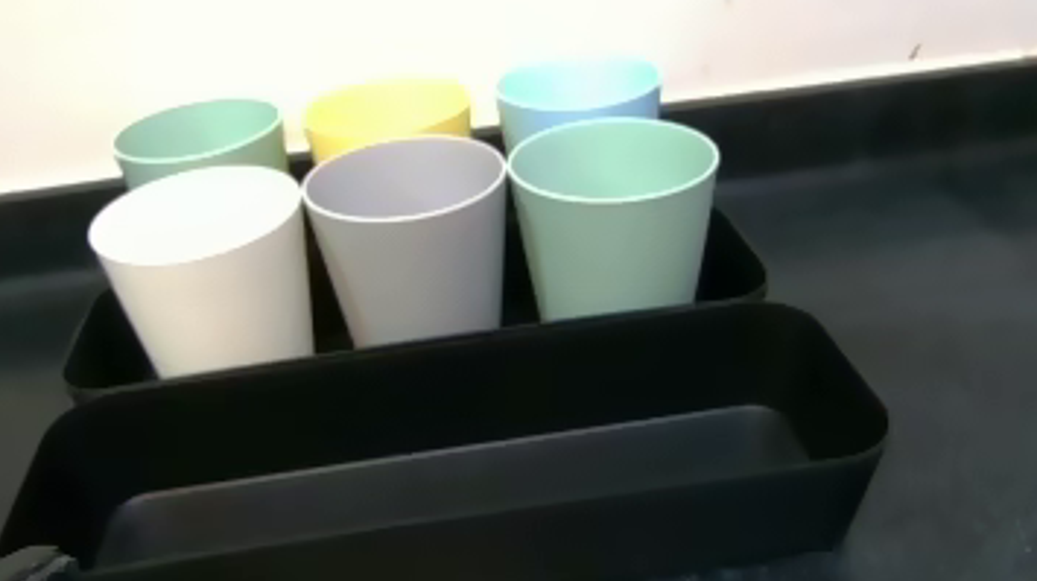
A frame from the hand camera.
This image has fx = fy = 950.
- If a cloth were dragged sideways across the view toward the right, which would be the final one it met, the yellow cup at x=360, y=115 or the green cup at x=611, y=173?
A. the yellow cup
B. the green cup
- B.
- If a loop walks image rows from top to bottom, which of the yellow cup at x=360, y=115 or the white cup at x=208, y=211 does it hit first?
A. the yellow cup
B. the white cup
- A.
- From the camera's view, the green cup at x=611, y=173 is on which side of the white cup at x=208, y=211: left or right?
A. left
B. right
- B.
